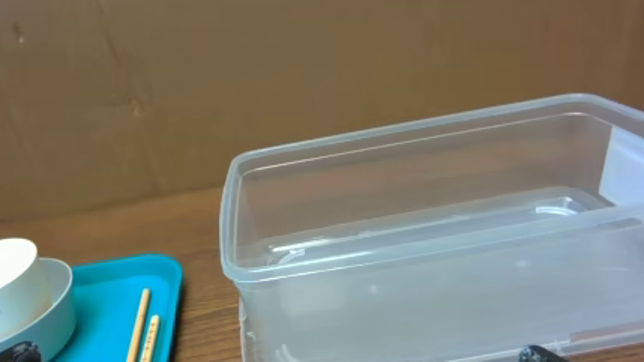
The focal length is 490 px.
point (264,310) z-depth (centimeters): 28.4
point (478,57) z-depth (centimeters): 61.0
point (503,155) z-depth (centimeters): 45.9
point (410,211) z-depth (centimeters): 47.7
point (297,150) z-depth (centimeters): 42.4
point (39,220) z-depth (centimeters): 61.6
